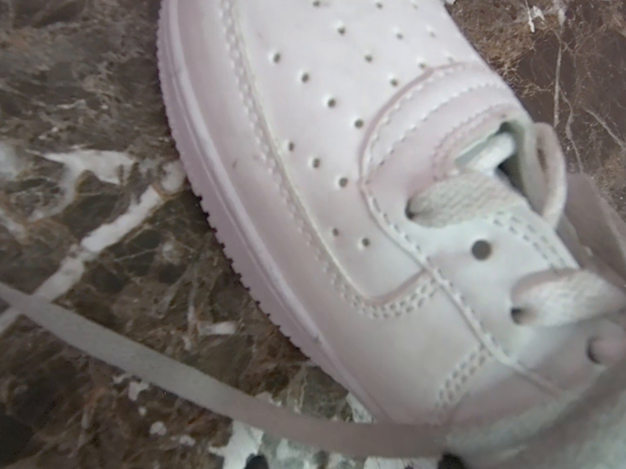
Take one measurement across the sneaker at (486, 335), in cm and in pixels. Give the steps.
Physical span ≈ 6.4 cm
Endpoints: (396, 422), (613, 214)
Apparent span = √((613 - 396)² + (422 - 214)²) = 301 px
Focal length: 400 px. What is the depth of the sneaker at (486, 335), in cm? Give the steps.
Depth = focal length × physical span / apparent span = 400 × 6.4 / 301 = 8.5 cm
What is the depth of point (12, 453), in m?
0.100
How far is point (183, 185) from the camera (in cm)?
12.3
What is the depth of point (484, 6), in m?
0.191
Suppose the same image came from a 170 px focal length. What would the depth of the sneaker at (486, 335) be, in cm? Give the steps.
Depth = focal length × physical span / apparent span = 170 × 6.4 / 301 = 3.6 cm
